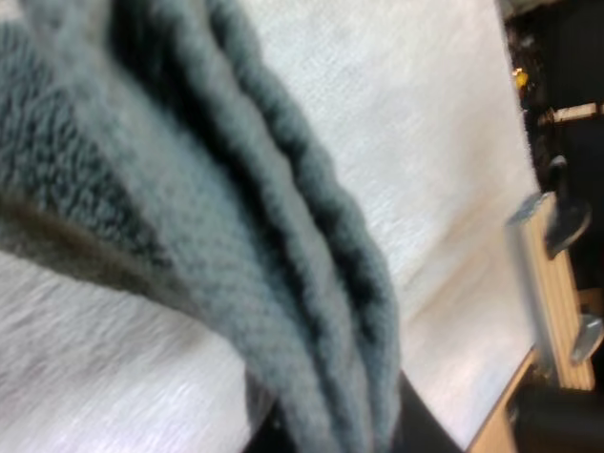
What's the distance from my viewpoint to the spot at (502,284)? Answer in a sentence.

Along the camera's viewing axis, the spot at (502,284) is 0.519 metres out.

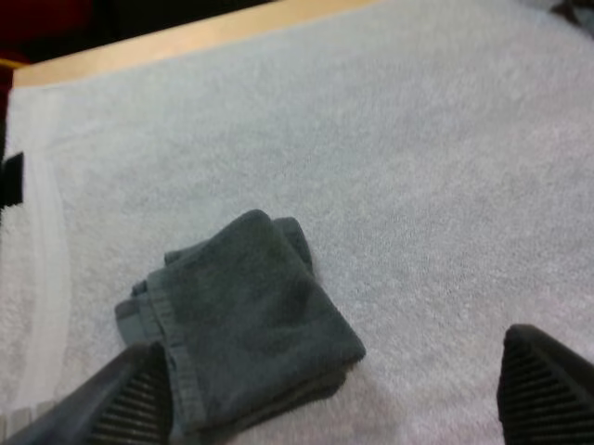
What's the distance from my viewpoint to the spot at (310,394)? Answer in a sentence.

Along the camera's viewing axis, the spot at (310,394) is 0.426 metres out.

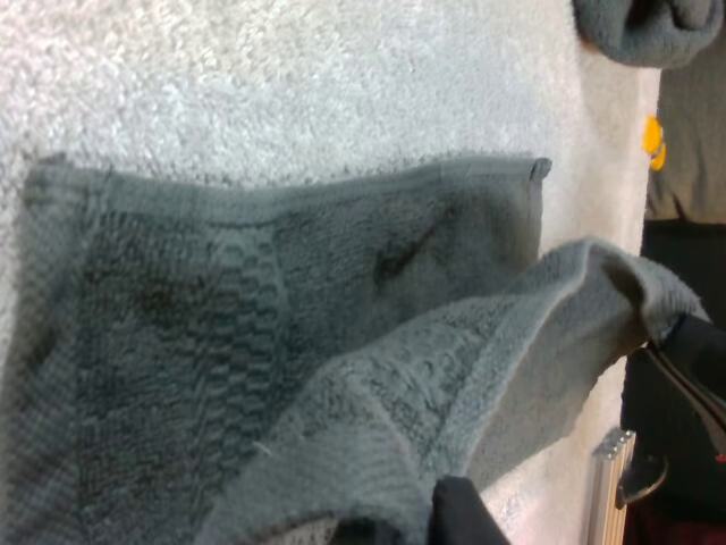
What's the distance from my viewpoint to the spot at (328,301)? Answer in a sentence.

Along the camera's viewing axis, the spot at (328,301) is 0.226 metres out.

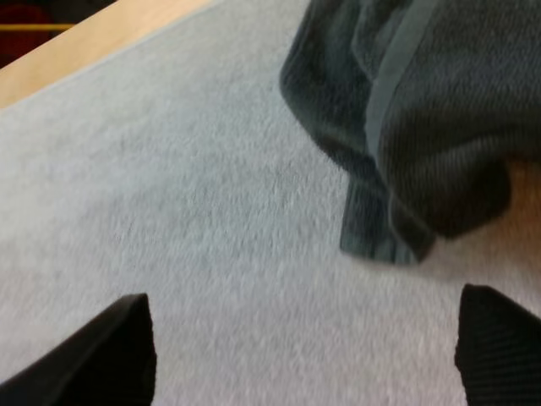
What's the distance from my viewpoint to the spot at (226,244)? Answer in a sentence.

Along the camera's viewing axis, the spot at (226,244) is 0.356 metres out.

